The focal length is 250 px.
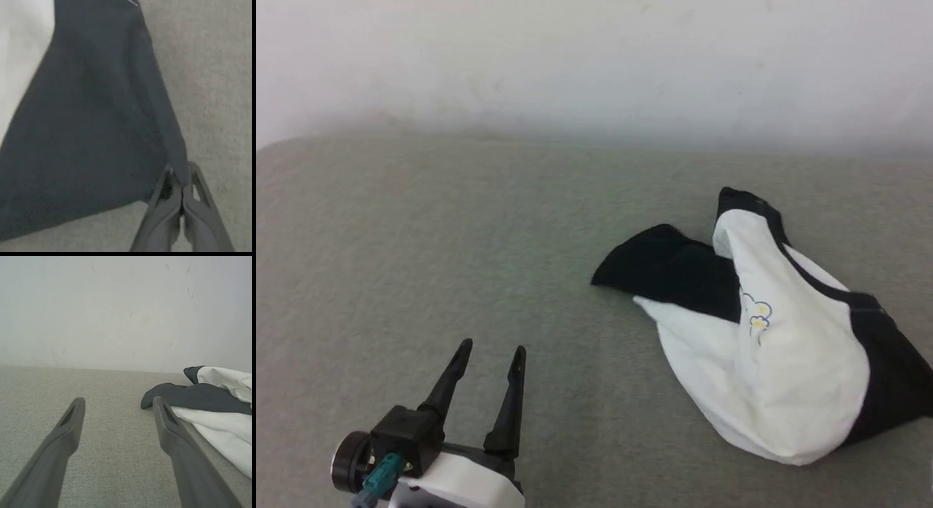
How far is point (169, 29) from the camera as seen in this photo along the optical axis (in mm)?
186

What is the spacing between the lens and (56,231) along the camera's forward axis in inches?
6.06

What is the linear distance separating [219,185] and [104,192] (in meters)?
0.070

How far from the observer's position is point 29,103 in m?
0.166

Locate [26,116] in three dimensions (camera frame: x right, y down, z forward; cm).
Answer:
(-5.8, -0.5, 16.4)

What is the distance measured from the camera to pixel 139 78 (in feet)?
0.486

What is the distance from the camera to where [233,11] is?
0.187 m

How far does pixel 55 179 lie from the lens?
15.2 cm

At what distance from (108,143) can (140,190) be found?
0.110ft

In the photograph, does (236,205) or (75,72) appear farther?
(75,72)

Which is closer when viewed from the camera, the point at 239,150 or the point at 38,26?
the point at 239,150

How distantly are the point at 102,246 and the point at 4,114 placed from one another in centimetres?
9.5

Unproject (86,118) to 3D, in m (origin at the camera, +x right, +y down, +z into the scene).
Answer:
(-0.023, -0.004, 0.160)

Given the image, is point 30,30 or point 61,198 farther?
point 30,30

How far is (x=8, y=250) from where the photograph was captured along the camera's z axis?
0.155m

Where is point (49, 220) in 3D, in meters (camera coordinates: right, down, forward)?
(-0.042, 0.053, 0.148)

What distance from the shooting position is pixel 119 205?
0.146 meters

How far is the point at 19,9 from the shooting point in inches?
7.05

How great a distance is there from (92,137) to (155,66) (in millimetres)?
56

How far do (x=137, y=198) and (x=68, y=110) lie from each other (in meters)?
0.068

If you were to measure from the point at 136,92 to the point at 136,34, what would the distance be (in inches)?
1.46
